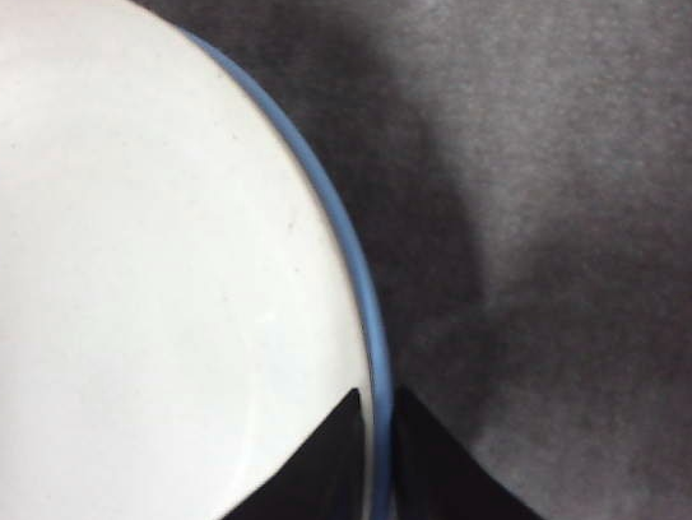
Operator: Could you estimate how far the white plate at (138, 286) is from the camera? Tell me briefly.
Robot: Maybe 0.164 metres.
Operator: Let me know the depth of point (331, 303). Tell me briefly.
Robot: About 0.137 metres.
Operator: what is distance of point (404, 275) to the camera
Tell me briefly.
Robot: 0.143 metres from the camera.
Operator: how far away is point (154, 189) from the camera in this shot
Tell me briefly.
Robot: About 0.160 metres.
